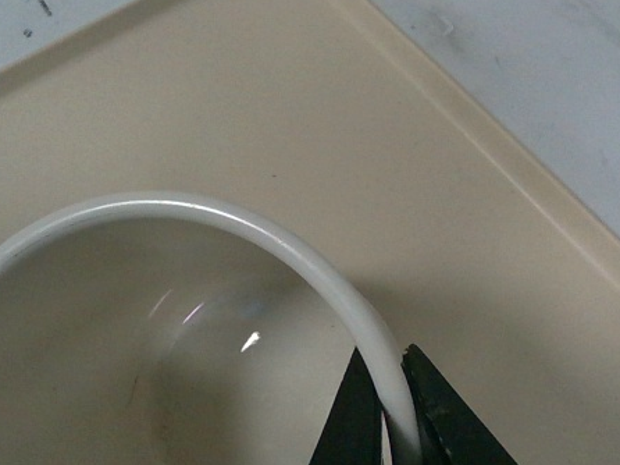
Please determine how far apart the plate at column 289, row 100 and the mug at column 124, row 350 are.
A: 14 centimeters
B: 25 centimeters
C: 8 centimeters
A: 14 centimeters
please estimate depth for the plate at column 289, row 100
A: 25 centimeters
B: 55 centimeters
A: 25 centimeters
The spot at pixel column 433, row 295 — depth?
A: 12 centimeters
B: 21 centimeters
B: 21 centimeters
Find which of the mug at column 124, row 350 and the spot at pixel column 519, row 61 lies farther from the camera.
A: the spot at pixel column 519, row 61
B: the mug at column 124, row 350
A: the spot at pixel column 519, row 61
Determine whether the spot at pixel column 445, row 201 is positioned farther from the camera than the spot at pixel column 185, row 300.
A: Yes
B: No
A: Yes
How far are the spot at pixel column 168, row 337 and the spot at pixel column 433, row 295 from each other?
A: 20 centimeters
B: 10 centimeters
B: 10 centimeters
